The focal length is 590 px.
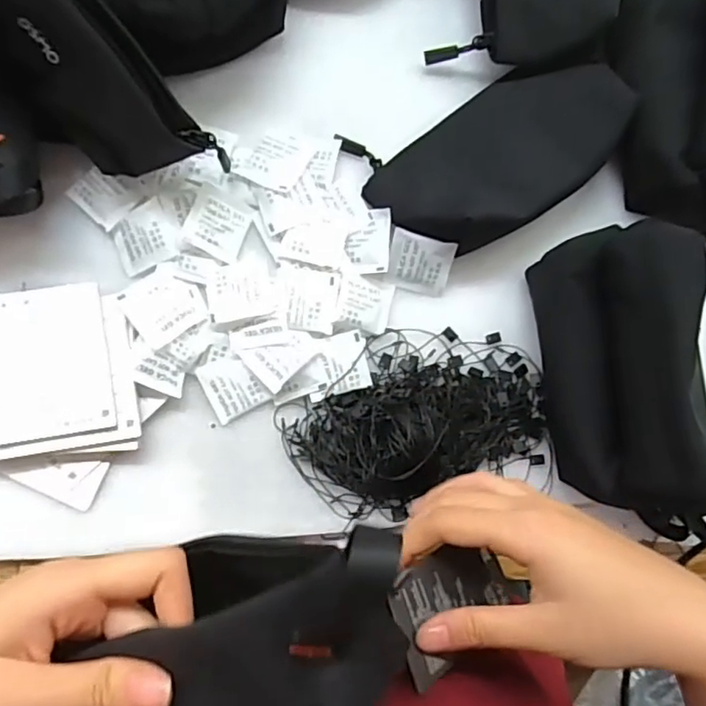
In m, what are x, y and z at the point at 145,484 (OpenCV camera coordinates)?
(-0.136, 0.086, 0.390)

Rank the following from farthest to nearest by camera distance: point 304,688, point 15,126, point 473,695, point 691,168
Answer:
point 691,168 → point 15,126 → point 473,695 → point 304,688

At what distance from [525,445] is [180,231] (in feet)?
0.90

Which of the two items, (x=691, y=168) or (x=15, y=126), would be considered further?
(x=691, y=168)

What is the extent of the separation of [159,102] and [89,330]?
14.3 centimetres

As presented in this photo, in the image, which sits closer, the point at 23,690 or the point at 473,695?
the point at 23,690

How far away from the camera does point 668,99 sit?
39.4 cm

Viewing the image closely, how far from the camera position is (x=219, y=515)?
0.39 metres

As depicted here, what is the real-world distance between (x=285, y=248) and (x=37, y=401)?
181 millimetres

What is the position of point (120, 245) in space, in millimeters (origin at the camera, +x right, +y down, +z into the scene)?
(-155, -72, 398)

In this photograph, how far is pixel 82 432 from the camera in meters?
0.37

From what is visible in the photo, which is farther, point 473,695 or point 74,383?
point 74,383

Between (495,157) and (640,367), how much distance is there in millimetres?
169

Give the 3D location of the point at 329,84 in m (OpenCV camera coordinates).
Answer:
(-0.017, -0.194, 0.425)

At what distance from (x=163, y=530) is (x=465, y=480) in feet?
0.66

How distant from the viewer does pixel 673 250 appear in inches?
12.98

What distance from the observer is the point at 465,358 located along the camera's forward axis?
41.0 cm

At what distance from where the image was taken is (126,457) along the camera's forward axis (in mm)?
389

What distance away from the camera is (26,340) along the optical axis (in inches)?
14.52

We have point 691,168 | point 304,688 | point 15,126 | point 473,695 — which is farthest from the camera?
point 691,168

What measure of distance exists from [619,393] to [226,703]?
0.915 feet

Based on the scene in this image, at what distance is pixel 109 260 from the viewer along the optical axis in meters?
0.40

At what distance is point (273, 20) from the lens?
1.317 feet
